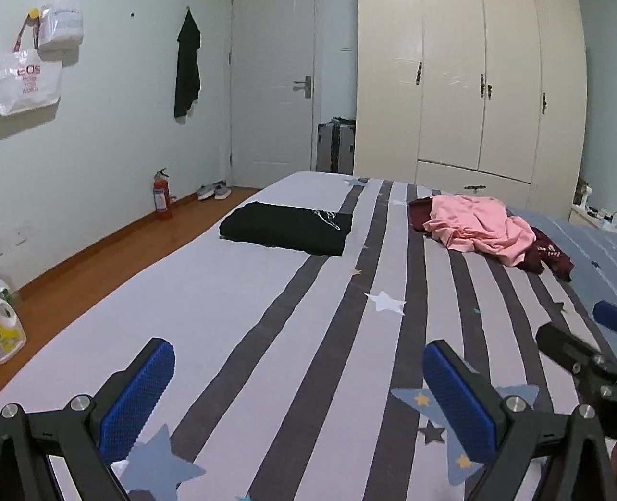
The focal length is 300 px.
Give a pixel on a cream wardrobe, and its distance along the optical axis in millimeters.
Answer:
(466, 78), 1338 millimeters

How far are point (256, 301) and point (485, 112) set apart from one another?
1731mm

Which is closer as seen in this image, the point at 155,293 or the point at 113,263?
the point at 155,293

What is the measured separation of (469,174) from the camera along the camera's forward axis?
1.584m

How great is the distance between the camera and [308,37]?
1.958 meters

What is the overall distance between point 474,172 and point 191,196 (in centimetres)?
215.3

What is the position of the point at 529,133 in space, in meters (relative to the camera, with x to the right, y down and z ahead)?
(1.374, -0.719, 1.335)

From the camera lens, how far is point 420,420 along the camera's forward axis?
266 millimetres

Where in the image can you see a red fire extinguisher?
(162,195)

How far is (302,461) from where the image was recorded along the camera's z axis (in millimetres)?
228

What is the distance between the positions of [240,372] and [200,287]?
21.3cm

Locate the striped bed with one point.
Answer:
(259, 323)

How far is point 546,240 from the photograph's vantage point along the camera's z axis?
666mm

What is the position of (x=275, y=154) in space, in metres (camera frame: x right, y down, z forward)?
(-0.288, -0.849, 2.497)

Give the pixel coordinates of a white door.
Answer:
(274, 78)

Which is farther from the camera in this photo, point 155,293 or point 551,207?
point 551,207

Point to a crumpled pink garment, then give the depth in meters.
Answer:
(480, 226), 0.698 meters

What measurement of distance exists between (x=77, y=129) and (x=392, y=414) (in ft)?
6.116

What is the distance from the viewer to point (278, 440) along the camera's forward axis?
0.818ft

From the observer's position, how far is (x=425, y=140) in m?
1.588

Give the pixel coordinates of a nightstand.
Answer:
[583,216]

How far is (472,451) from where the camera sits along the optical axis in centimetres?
6.4

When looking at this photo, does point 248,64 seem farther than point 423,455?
Yes
